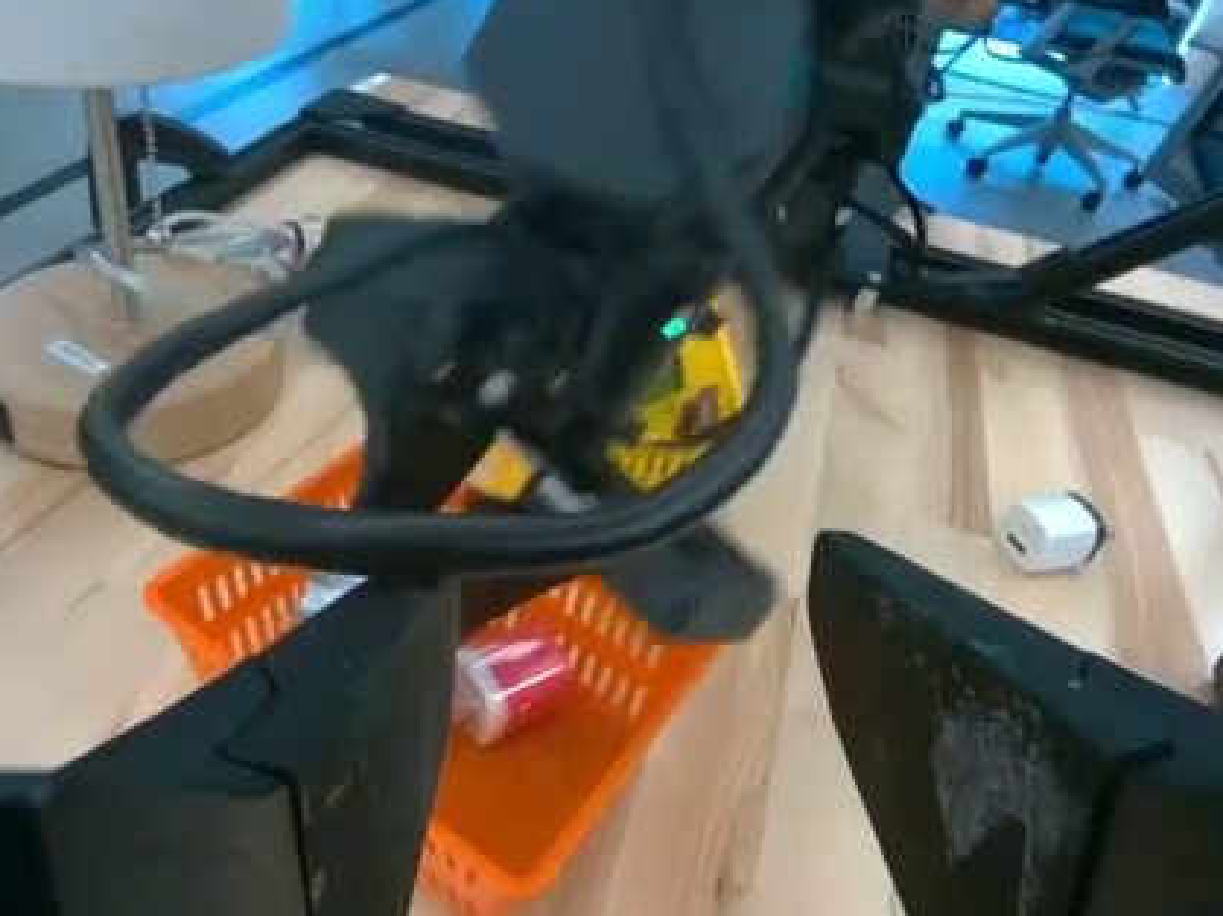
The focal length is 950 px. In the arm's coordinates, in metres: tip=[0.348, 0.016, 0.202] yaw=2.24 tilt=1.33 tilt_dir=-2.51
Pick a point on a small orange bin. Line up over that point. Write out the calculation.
Small orange bin: at (526, 789)
Where the gripper would land: below the image
Gap right in the image ~ 0.007 m
Gap up in the image ~ 0.110 m
Image right, in the arm's axes = (cos(yaw), sin(yaw)) = (cos(2.24), sin(2.24)) = (-0.620, 0.784)
Image up, in the arm's axes = (-sin(yaw), cos(yaw)) = (-0.784, -0.620)
Move = gap right * image right + gap up * image up = 0.007 * (-0.620, 0.784) + 0.110 * (-0.784, -0.620) = (-0.091, -0.063) m
Goal = tip + move = (0.348, 0.016) + (-0.091, -0.063) = (0.257, -0.047) m
Distance to move = sqrt((-0.091)**2 + (-0.063)**2) = 0.111 m
Already lined up (within 0.02 m)? 0.111 >= 0.02, so no
